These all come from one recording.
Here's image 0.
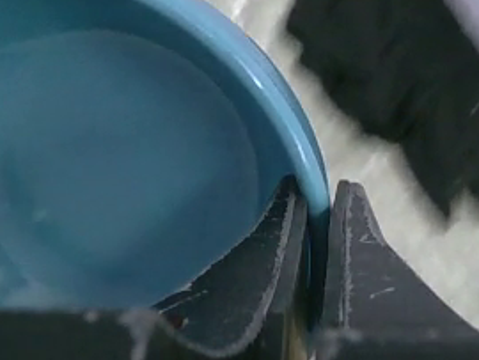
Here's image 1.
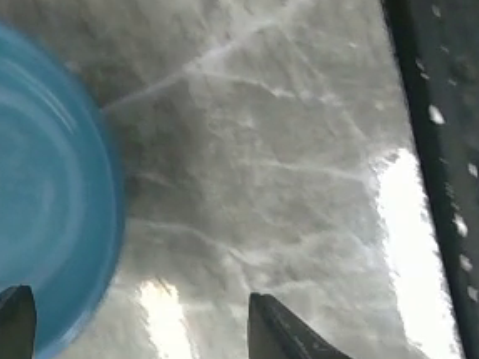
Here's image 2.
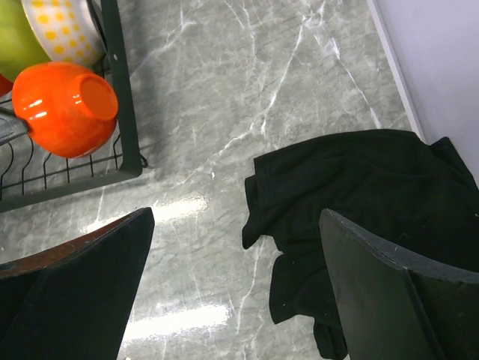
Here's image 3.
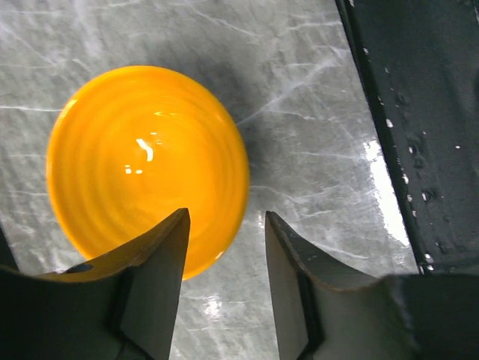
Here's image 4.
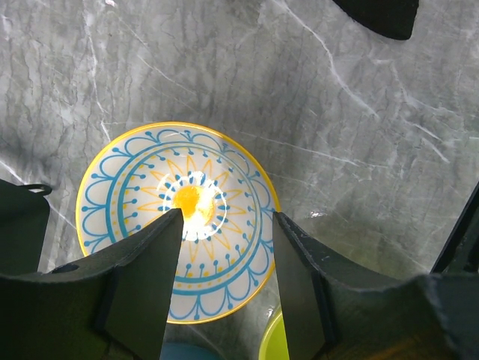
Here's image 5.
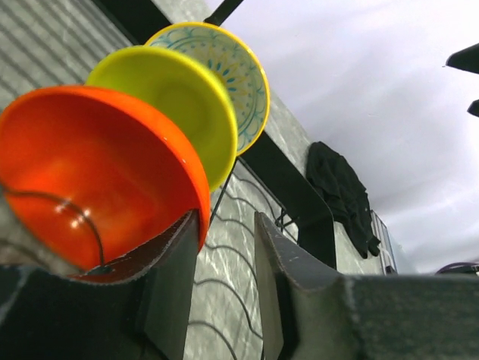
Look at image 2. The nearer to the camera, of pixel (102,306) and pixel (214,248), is pixel (102,306).
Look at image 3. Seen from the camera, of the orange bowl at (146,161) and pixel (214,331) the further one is pixel (214,331).
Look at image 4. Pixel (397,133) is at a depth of 196 mm.
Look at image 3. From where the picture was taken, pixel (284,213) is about 217 mm away.
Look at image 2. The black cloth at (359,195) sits 343 mm from the camera.
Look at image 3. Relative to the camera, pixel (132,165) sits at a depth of 204 mm.
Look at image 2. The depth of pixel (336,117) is 382 mm.
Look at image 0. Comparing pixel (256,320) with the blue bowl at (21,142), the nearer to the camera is pixel (256,320).
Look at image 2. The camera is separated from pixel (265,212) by 350 mm.
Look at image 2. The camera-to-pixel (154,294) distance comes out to 385 mm.
